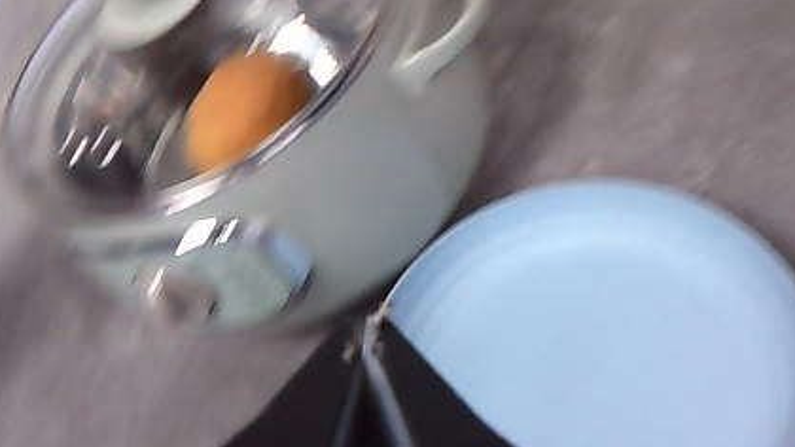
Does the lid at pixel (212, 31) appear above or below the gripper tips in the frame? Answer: The lid at pixel (212, 31) appears above the gripper tips in the frame.
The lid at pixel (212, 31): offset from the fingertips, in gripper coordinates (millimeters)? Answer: The hand-frame displacement from the fingertips to the lid at pixel (212, 31) is 95mm to the left, 38mm down and 420mm forward.
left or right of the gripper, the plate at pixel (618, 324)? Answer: Pretty sure it's right.
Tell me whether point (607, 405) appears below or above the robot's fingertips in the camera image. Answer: In the camera image, point (607, 405) is below the robot's fingertips.
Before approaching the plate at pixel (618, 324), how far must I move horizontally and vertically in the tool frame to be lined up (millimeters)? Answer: To line the gripper up with the plate at pixel (618, 324) in its own frame, it should move 116mm to the right and 132mm down.
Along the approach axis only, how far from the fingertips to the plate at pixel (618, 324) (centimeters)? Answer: About 22cm along the axis.
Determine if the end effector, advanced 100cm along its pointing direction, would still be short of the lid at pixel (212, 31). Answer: no
